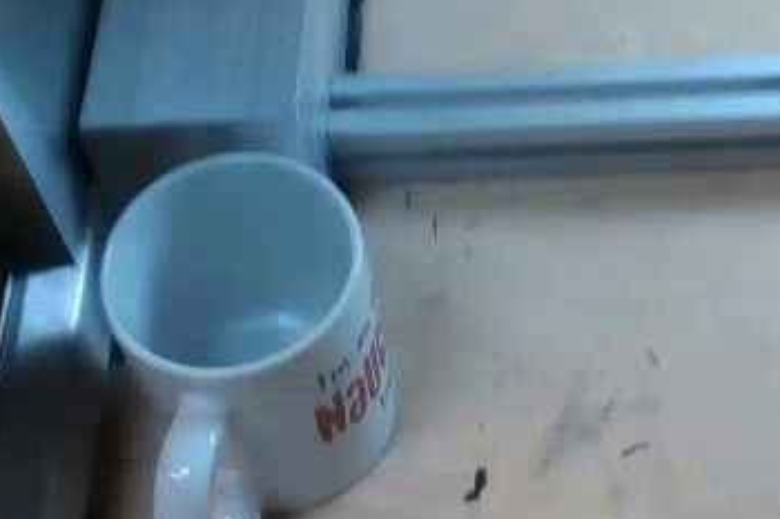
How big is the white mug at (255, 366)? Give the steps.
Physical size ≈ 12.0 cm
Opposite edges: (208, 159), (288, 507)
Size in the image = √((288 - 208)² + (507 - 159)²) = 357 px
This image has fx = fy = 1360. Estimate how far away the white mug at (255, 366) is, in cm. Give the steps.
Distance = focal length × physical size / size in the image = 1360 × 12.0 / 357 = 45.7 cm
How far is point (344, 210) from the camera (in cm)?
41.7
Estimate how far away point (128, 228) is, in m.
0.424
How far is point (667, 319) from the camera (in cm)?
49.2
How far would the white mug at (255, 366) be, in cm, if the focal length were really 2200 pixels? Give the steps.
Distance = focal length × physical size / size in the image = 2200 × 12.0 / 357 = 73.9 cm
